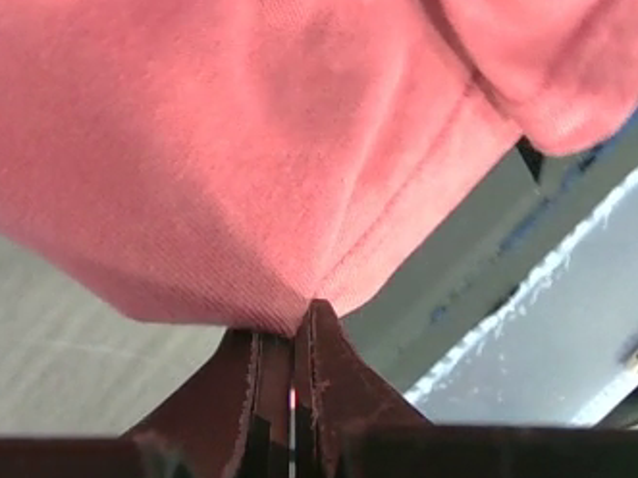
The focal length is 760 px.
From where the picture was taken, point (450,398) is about 429 mm away.
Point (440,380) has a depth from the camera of 397 mm.
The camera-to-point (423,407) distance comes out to 412 mm.
